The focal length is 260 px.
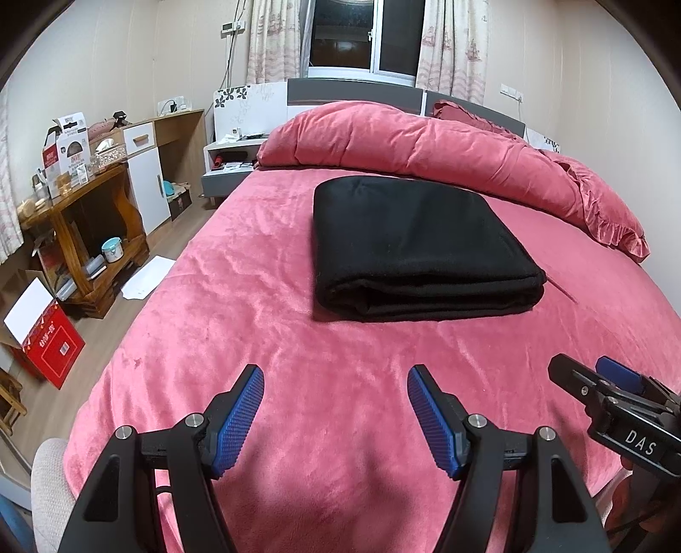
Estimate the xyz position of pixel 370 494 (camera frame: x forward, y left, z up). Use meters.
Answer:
(0.149, -0.027, -0.145)

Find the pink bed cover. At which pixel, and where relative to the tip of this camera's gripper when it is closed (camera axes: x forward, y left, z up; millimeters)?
(264, 340), offset (124, 69, -10)

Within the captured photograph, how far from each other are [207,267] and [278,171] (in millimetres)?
470

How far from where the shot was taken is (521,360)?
23.9 centimetres

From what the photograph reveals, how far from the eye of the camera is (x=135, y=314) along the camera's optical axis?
0.873m

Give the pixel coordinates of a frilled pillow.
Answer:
(613, 221)

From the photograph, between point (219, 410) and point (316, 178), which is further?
point (316, 178)

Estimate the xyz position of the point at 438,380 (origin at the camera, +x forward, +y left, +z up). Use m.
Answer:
(0.226, -0.099, -0.081)

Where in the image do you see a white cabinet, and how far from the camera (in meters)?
(147, 169), 1.064 meters

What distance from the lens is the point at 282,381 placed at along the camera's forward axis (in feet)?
0.720

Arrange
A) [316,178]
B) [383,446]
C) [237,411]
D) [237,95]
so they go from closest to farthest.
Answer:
[237,411], [383,446], [316,178], [237,95]

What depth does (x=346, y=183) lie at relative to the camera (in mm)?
372

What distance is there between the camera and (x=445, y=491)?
0.481 ft

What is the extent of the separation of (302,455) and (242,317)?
0.534ft

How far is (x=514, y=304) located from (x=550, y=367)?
0.097 m

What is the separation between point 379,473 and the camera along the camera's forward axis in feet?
0.531

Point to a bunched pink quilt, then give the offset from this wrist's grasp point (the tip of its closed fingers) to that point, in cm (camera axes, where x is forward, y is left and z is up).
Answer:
(425, 144), offset (48.3, -25.8, 45.9)

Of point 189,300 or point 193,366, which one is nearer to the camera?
point 193,366

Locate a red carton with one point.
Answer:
(53, 345)

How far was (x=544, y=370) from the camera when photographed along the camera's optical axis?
22.5cm

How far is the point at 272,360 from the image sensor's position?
0.776 ft

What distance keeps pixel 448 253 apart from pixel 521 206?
0.671 metres
